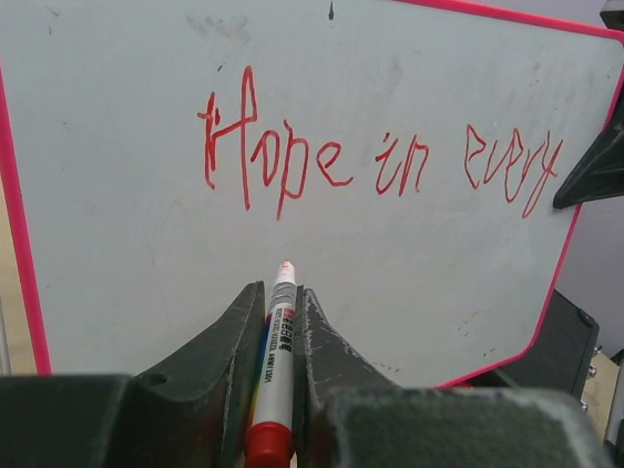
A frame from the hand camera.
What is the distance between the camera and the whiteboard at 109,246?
About 20.0 cm.
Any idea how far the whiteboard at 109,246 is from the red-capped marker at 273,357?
About 12.8 cm.
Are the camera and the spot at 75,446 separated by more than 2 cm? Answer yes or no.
Yes.
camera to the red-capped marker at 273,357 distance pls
About 10.9 cm.
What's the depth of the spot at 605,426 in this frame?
About 54.6 cm.
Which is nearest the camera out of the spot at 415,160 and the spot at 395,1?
The spot at 395,1.
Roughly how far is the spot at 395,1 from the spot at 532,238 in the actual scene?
About 24.0 cm.
